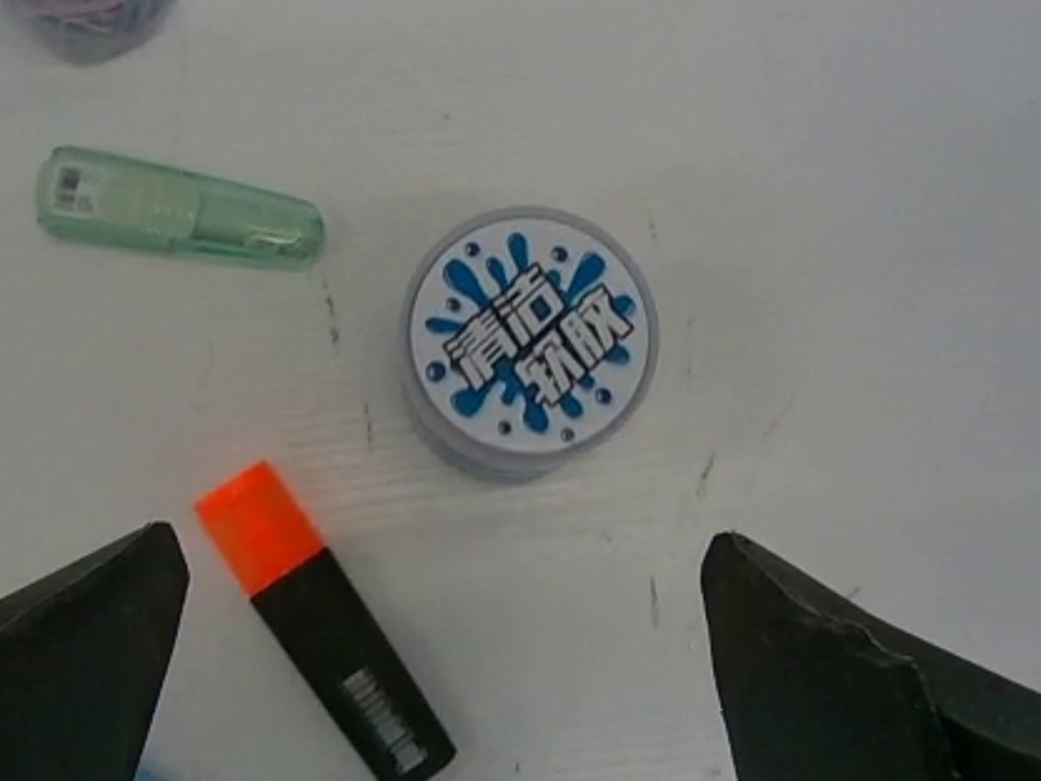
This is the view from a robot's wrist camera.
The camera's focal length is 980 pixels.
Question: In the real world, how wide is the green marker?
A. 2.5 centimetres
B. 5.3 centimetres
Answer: A

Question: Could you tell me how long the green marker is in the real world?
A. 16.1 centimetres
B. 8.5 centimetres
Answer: B

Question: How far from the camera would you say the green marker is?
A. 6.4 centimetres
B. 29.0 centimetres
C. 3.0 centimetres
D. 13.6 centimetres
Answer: B

